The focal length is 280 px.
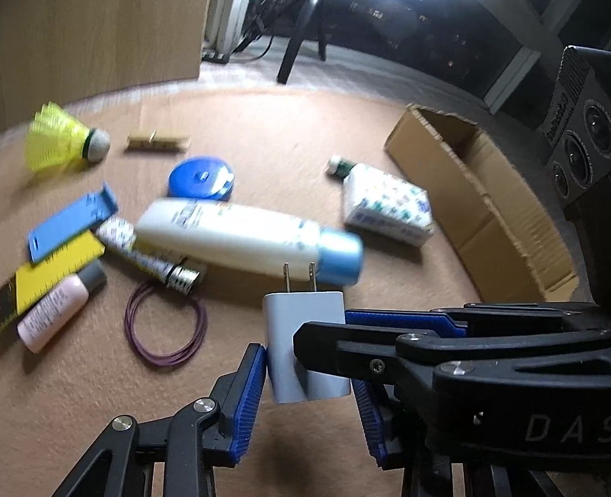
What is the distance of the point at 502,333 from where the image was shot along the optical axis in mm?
86

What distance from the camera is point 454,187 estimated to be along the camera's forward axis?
239 mm

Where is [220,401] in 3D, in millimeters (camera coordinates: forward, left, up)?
(76, 27, -47)

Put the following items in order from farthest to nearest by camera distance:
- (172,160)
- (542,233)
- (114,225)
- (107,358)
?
(542,233) > (172,160) > (114,225) > (107,358)

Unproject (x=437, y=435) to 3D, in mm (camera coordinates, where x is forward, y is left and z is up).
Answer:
(44, -27, -38)

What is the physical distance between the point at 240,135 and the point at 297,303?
0.658 ft

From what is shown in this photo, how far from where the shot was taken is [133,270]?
157 millimetres

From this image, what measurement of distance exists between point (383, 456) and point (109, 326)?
0.518 feet

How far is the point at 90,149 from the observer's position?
0.583ft

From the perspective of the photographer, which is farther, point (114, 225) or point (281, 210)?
point (281, 210)

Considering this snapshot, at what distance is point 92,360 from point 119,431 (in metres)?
0.098

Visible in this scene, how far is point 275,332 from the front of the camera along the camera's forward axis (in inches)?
4.42

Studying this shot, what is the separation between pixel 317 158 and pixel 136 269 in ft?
0.623

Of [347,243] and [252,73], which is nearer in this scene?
[347,243]

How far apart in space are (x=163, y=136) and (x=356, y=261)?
19.3 centimetres

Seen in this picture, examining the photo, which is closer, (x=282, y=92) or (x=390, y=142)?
(x=390, y=142)

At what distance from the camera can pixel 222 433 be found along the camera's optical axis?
0.065 m

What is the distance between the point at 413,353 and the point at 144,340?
5.63 inches

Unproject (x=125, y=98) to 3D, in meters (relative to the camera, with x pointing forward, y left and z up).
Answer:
(0.255, 0.214, 0.187)

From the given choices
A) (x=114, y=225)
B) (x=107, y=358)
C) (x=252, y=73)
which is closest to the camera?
(x=107, y=358)

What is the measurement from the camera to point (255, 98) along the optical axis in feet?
0.994

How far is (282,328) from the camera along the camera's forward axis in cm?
11.3

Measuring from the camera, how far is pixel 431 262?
23.7 cm
